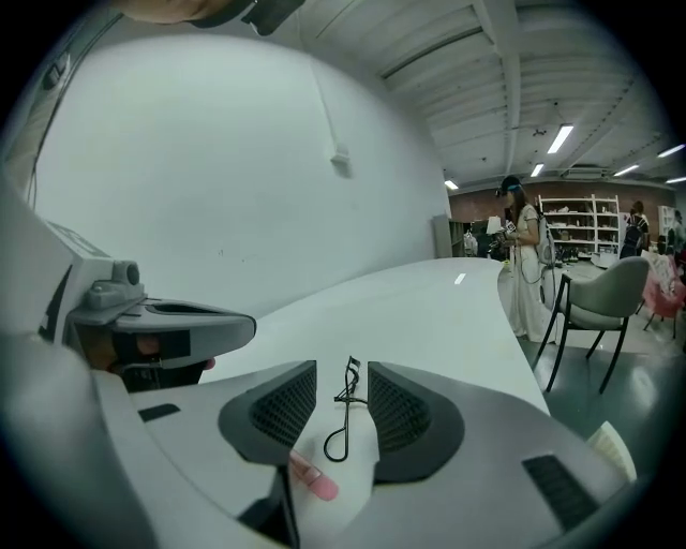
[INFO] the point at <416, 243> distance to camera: 43.7 inches.
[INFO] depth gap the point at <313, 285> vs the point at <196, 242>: 9.6 inches.
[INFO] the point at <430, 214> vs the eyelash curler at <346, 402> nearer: The eyelash curler at <346, 402>.
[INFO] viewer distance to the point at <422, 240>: 46.8 inches.
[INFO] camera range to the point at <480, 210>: 147.0 inches.
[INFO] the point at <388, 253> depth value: 34.9 inches.
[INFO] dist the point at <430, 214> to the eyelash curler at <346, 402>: 62.5 inches.
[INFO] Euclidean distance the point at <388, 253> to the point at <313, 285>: 19.8 inches.
